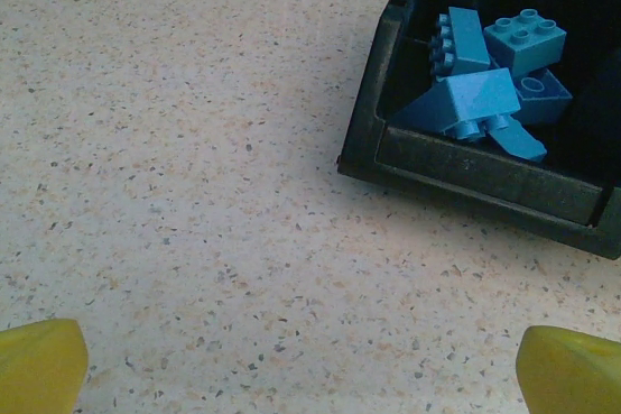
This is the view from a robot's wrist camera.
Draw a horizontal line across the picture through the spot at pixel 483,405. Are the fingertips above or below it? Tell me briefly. The fingertips appear above the spot at pixel 483,405 in the picture.
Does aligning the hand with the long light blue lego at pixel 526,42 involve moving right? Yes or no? yes
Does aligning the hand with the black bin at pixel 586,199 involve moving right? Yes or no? yes
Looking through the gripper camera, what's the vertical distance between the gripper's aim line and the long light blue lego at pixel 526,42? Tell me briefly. Around 35 mm up, I think.
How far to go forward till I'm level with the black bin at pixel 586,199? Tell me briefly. 85 mm along the approach axis.
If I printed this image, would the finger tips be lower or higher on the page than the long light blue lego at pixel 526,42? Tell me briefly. The finger tips are lower in the image.
